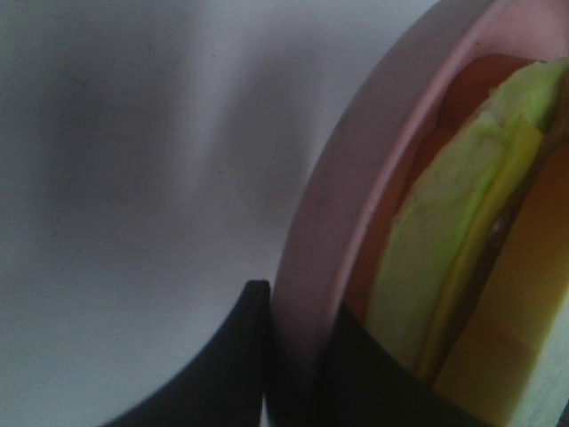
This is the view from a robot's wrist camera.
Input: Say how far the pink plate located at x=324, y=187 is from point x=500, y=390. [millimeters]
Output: 71 millimeters
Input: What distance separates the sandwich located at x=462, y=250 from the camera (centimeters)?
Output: 11.9 centimeters
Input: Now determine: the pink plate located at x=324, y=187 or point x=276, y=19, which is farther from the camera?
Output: point x=276, y=19
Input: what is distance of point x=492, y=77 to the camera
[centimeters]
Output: 11.9 centimeters
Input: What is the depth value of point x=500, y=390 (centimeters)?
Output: 11.1 centimeters
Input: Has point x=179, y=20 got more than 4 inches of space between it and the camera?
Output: yes
